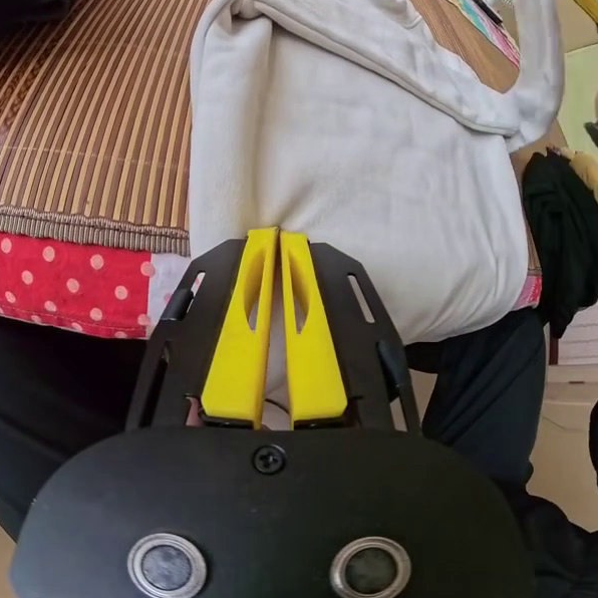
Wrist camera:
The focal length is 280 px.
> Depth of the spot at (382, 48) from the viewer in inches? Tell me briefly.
Around 9.2 inches.
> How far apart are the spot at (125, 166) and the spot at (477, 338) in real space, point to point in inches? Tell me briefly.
21.0 inches
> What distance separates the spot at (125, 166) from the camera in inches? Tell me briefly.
Somewhere near 5.4 inches.
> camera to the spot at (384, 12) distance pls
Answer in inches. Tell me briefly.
Roughly 10.4 inches from the viewpoint.
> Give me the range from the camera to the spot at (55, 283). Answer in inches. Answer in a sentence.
The spot at (55, 283) sits about 5.1 inches away.
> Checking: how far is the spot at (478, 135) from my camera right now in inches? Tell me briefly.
Around 12.4 inches.
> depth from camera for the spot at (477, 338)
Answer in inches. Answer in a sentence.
It's about 17.3 inches away.
